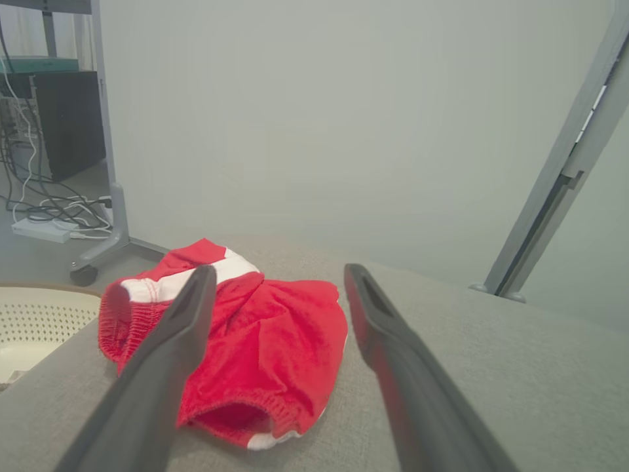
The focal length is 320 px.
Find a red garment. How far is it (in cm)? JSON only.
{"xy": [261, 384], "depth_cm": 19.5}
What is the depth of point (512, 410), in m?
0.23
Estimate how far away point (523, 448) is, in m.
0.21
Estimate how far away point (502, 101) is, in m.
0.53
